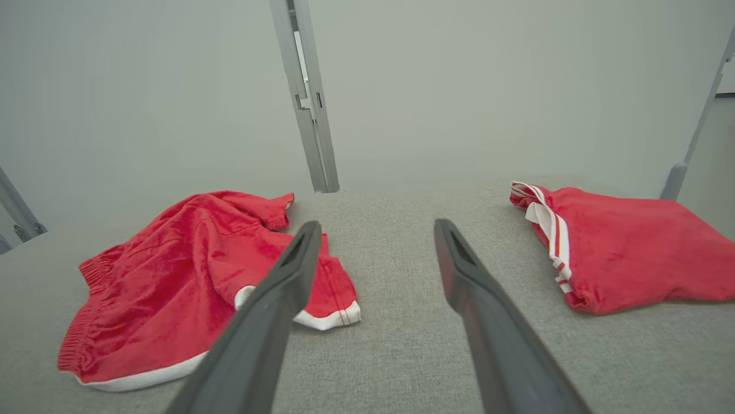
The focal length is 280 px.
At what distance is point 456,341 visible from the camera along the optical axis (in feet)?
0.719

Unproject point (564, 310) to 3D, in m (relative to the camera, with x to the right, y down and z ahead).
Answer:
(0.163, 0.086, 0.231)

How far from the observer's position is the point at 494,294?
0.073m

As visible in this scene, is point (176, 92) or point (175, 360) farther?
point (176, 92)

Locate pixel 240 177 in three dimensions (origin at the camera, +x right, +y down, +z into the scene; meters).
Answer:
(-0.362, -0.082, 0.812)

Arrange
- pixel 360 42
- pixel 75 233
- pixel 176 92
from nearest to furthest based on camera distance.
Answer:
pixel 75 233
pixel 360 42
pixel 176 92

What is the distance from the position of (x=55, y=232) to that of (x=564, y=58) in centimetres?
110.5

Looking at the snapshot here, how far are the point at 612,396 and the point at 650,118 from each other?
82.6 centimetres

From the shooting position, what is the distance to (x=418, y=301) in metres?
0.254

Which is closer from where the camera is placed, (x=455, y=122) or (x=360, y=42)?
(x=360, y=42)

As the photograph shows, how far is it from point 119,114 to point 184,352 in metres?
0.816

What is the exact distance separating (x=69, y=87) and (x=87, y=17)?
0.641ft

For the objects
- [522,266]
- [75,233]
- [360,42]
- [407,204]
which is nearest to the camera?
[522,266]

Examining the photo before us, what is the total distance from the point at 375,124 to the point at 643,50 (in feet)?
2.087

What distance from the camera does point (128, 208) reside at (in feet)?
2.870

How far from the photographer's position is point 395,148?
0.753 m

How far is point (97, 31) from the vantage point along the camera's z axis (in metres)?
0.644

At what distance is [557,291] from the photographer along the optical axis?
0.249 meters

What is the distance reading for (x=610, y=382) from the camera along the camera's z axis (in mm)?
183

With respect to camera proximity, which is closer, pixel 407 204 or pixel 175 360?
pixel 175 360

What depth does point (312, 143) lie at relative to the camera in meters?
0.755

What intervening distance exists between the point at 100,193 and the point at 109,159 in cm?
13.9

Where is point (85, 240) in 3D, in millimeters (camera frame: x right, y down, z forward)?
(-455, 54, 442)
